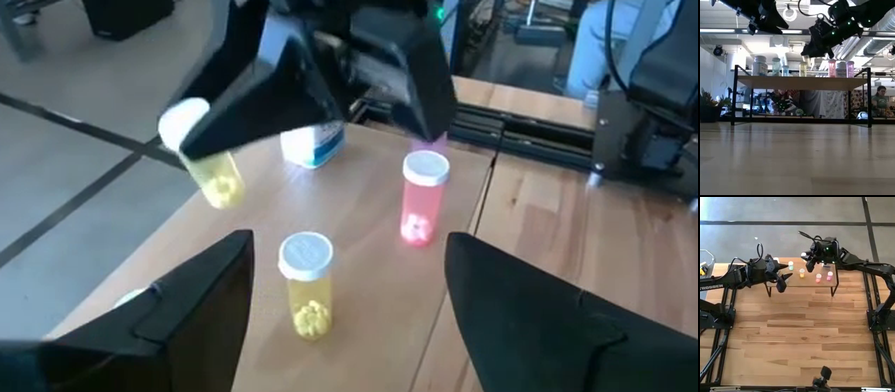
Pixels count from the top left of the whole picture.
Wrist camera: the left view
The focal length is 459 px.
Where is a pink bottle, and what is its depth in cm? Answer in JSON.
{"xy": [423, 197], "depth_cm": 27.7}
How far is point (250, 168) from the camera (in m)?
0.372
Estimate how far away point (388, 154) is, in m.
0.376
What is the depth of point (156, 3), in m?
3.115
